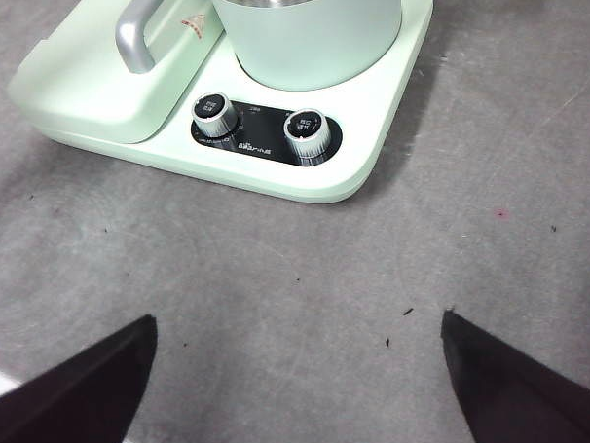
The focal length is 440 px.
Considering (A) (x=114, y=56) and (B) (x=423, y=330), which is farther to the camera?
(A) (x=114, y=56)

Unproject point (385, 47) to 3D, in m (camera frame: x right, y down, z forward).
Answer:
(0.075, -0.145, 0.367)

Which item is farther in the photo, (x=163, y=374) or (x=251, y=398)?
(x=163, y=374)

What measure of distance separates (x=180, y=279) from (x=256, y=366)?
0.103 m

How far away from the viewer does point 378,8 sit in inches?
13.09

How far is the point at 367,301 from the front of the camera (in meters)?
0.330

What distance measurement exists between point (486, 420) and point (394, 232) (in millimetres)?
260

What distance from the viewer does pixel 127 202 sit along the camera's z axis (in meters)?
0.432

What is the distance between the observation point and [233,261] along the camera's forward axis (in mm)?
372

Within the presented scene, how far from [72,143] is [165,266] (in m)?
0.162

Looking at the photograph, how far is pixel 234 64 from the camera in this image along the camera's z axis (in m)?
0.409

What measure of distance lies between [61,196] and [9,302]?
11.4 cm

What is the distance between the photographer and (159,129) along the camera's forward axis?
388 mm

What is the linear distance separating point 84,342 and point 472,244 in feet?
1.056

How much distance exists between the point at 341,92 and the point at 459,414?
0.834 ft

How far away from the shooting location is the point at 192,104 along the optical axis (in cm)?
39.5

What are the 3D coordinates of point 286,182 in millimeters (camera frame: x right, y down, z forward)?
(-6, -30, 336)

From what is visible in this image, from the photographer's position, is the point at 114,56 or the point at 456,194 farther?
the point at 114,56

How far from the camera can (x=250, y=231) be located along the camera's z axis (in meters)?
0.384

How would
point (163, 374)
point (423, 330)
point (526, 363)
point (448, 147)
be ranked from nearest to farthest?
point (526, 363)
point (423, 330)
point (163, 374)
point (448, 147)

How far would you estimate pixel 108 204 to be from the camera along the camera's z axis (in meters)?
0.435

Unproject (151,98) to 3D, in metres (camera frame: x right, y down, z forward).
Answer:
(-0.121, -0.104, 0.373)

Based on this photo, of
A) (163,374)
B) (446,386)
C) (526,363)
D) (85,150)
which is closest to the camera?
(526,363)
